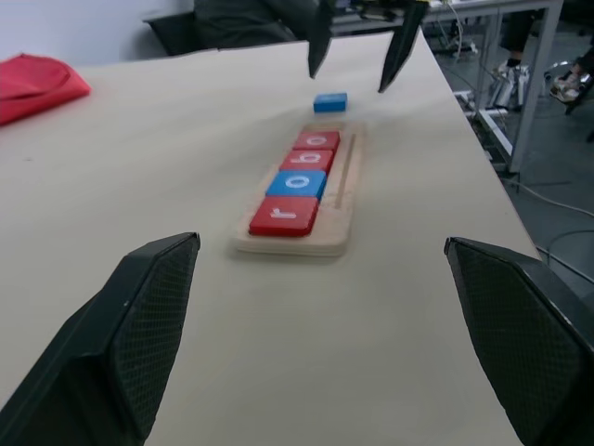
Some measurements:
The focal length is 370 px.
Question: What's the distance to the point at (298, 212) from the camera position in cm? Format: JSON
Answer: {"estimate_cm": 17.8}

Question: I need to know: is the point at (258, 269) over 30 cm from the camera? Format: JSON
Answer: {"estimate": false}

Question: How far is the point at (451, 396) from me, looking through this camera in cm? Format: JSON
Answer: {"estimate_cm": 9.6}

